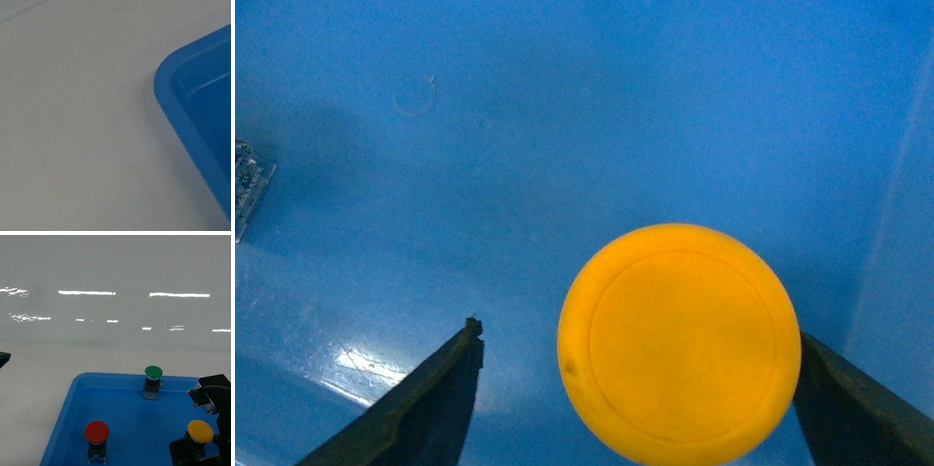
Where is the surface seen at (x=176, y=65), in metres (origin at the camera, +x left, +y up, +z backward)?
(-0.045, 0.039, -0.354)

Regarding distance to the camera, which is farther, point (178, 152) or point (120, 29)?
point (120, 29)

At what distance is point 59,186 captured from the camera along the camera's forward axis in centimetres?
35.7

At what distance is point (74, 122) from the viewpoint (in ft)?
1.26

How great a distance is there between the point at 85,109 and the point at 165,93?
0.263 feet

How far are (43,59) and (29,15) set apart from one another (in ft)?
0.22

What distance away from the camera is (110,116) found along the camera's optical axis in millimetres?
380

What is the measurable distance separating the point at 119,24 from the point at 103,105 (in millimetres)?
94

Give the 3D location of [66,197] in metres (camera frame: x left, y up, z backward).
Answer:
(0.038, -0.063, -0.351)

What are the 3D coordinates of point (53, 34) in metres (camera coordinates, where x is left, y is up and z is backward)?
(0.062, 0.081, -0.450)

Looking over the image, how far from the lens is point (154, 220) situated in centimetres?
32.6

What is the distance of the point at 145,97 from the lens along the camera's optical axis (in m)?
0.38

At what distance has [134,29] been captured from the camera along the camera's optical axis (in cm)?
42.7

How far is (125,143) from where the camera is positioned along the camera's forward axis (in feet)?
1.19

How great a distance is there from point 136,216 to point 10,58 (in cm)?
21.0

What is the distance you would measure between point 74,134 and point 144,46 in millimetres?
103

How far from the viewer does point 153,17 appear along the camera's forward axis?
1.411 ft

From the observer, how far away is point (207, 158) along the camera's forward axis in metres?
0.31

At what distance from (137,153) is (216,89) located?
0.265 ft
